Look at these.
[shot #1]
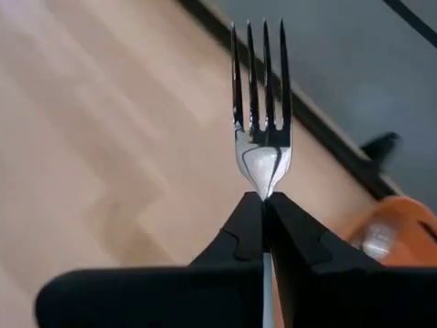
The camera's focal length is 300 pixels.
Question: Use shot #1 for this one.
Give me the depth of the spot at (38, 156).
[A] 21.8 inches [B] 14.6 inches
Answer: B

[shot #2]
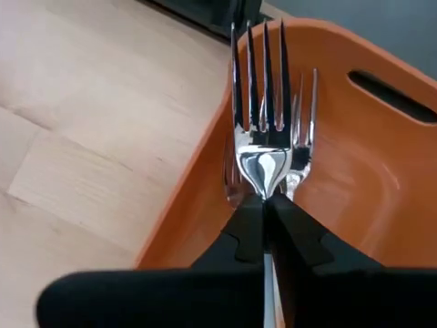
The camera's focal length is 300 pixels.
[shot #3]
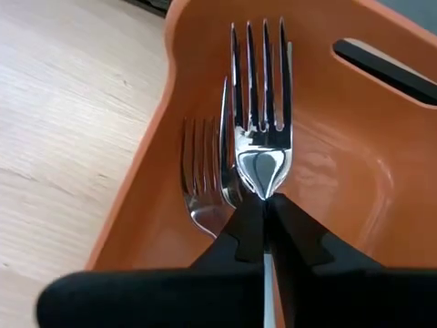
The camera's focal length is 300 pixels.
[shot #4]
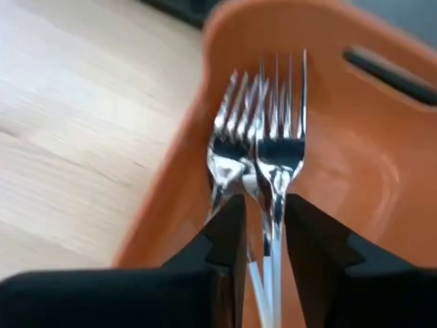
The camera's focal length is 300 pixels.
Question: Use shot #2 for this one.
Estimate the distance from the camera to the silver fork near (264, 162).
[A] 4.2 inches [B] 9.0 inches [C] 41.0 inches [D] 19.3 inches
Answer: A

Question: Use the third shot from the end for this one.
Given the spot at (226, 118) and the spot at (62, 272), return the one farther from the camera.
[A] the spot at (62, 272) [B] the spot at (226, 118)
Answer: A

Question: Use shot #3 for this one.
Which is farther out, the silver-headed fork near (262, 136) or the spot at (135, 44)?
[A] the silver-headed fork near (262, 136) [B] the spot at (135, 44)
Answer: B

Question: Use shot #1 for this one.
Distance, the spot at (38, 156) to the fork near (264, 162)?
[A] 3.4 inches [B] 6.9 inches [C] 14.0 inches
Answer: C

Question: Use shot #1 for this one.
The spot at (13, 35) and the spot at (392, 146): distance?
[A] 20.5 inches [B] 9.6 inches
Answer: A

